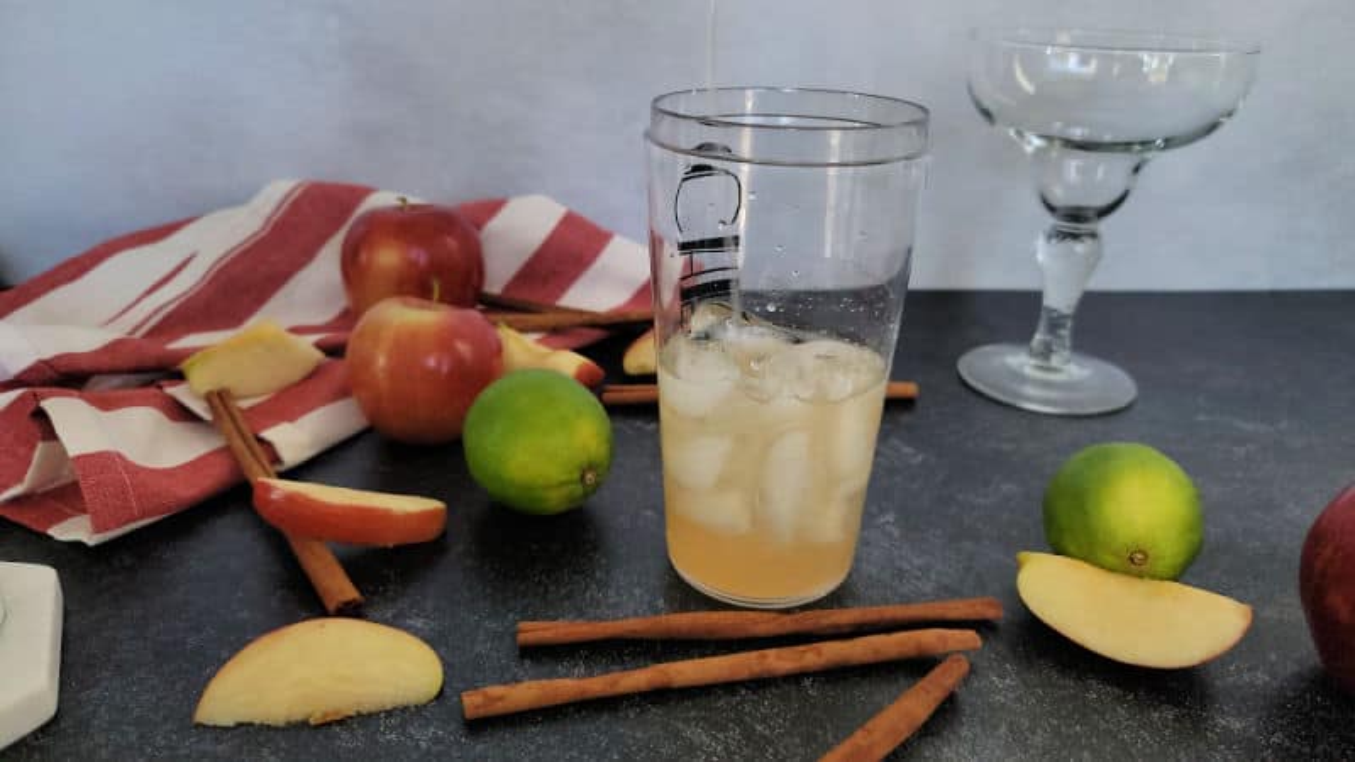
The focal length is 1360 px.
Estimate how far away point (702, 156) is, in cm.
37.5
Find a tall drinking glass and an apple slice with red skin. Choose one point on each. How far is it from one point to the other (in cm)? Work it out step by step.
Tall drinking glass: pixel (778, 322), depth ≈ 41.0 cm
Apple slice with red skin: pixel (348, 513), depth ≈ 43.3 cm
Difference across the image ≈ 14.8 cm
Depth difference = 43.3 − 41.0 = 2.3 cm
Straight-line distance = √(difference across the image² + depth difference²) = √(14.8² + 2.3²) = 15.0 cm
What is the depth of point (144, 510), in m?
0.450
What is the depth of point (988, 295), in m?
0.724
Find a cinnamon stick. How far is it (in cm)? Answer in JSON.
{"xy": [715, 671], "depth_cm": 38.8}
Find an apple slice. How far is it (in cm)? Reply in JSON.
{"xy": [320, 674], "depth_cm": 37.9}
